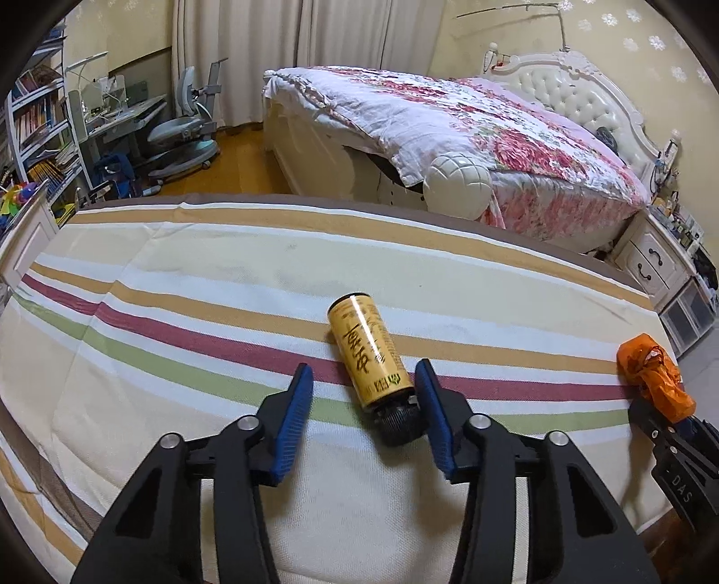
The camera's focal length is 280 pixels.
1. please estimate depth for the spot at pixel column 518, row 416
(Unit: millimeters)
119 millimeters
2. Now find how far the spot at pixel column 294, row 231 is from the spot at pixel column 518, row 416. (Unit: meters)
0.184 meters
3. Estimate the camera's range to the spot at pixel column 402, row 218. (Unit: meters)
0.210 meters
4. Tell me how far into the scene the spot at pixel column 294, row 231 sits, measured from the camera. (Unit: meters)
0.188 meters
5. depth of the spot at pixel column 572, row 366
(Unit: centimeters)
13.9 centimeters
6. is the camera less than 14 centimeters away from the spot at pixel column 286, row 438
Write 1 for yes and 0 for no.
1
